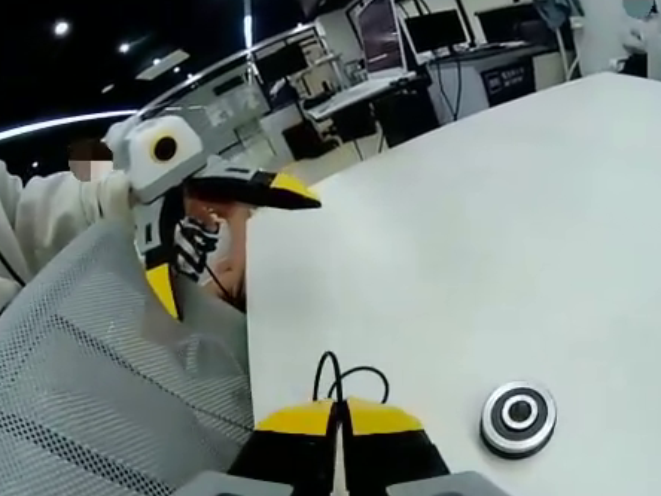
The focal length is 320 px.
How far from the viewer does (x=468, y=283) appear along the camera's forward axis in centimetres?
24.2

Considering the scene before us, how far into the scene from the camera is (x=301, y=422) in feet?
0.279

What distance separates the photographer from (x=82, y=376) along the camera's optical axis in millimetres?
148

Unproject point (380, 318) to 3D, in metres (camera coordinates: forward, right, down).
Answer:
(0.253, 0.041, 0.057)

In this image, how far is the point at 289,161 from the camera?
4.026 m

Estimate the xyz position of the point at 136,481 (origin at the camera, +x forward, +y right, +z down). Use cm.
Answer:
(12.2, -11.6, 13.9)

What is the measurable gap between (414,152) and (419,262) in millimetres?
318

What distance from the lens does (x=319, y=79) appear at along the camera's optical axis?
4032 mm

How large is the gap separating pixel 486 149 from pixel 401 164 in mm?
147

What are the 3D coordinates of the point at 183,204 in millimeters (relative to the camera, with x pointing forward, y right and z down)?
(314, -158, -47)

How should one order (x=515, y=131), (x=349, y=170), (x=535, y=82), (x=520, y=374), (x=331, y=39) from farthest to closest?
1. (x=331, y=39)
2. (x=535, y=82)
3. (x=349, y=170)
4. (x=515, y=131)
5. (x=520, y=374)

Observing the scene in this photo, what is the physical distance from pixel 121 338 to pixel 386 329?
209mm

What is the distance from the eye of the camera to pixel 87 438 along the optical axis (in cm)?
11.8

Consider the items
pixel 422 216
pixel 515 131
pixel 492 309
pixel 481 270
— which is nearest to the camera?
pixel 492 309

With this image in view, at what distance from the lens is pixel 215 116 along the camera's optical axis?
4.855 m

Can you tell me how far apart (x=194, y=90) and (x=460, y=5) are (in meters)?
4.519

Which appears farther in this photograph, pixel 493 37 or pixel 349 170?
pixel 493 37

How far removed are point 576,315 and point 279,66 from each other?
4006 millimetres

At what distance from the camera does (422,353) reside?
0.679ft

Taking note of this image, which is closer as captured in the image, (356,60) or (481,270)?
(481,270)

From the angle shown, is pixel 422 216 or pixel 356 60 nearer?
pixel 422 216

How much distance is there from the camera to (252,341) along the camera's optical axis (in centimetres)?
29.2

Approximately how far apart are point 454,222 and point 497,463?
0.246 meters
